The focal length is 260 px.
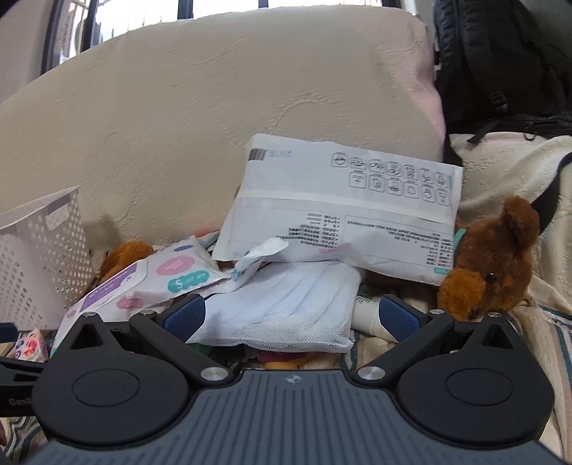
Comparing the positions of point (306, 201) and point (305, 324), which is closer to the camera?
point (305, 324)

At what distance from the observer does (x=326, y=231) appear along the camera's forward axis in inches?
9.27

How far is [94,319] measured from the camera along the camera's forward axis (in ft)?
0.24

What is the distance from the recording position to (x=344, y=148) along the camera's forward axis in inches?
10.60

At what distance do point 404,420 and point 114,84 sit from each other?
64.1 cm

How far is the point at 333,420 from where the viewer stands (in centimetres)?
4.3

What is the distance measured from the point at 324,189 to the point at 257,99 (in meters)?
0.27

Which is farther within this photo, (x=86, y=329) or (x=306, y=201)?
(x=306, y=201)

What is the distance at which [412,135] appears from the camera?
42.9cm

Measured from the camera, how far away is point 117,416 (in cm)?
3.5

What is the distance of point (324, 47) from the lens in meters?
0.40

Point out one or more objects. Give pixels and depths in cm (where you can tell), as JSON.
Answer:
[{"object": "black backpack", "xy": [501, 61]}, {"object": "cream pillow", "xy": [215, 107], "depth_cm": 42.0}, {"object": "brown plush bear", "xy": [493, 265], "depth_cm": 19.8}, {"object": "large white printed pack", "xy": [343, 207], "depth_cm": 24.1}, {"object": "small patterned box", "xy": [30, 345]}]

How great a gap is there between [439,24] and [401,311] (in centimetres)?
69.7

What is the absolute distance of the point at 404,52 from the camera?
15.72 inches

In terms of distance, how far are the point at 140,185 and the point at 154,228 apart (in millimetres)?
87

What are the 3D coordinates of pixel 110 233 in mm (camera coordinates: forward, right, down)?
(460, -378, 3)

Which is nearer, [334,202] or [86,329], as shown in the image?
[86,329]

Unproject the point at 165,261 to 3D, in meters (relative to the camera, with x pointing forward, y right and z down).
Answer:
(0.259, -0.136, 0.032)
